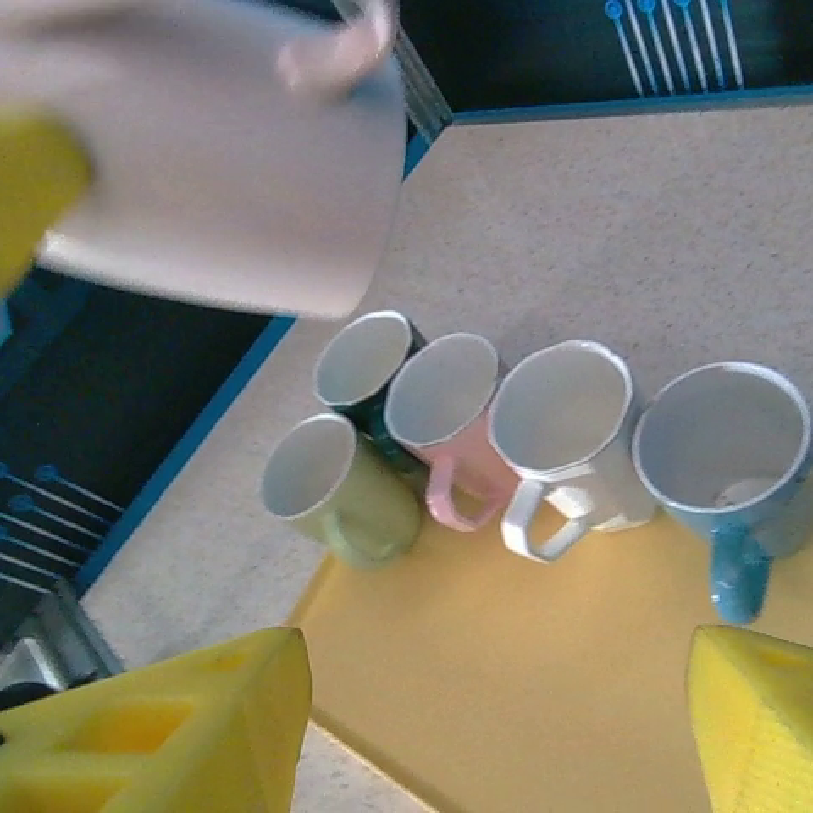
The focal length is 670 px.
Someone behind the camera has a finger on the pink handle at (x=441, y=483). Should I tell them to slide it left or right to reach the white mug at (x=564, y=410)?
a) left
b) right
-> b
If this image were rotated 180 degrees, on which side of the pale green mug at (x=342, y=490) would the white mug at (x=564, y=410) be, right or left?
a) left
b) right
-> a
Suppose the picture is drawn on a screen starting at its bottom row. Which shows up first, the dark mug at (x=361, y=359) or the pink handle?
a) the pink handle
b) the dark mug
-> a
